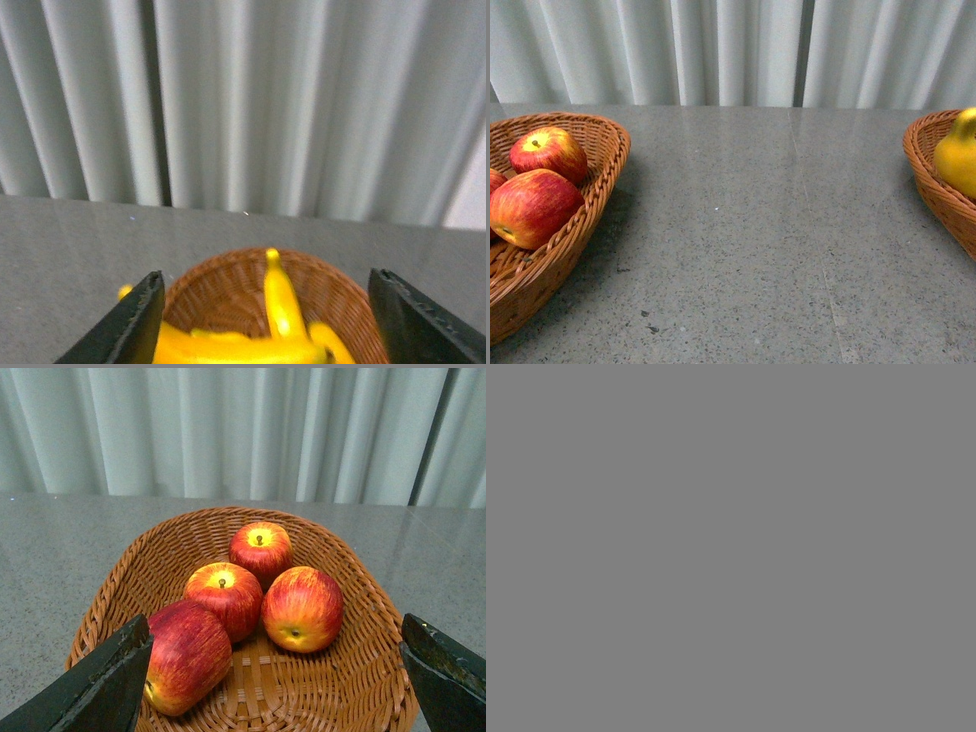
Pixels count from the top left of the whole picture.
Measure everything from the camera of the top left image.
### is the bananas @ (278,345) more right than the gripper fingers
Yes.

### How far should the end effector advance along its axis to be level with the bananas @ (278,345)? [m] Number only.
0.132

